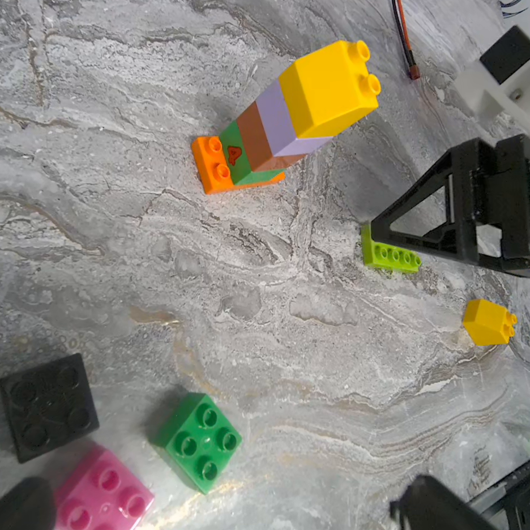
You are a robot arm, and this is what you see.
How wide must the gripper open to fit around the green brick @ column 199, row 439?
3.6 centimetres

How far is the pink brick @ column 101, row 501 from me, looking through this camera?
15.9 centimetres

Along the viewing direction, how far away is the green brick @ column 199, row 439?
18.6 centimetres

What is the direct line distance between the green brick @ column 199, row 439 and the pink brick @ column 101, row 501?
4.9 centimetres

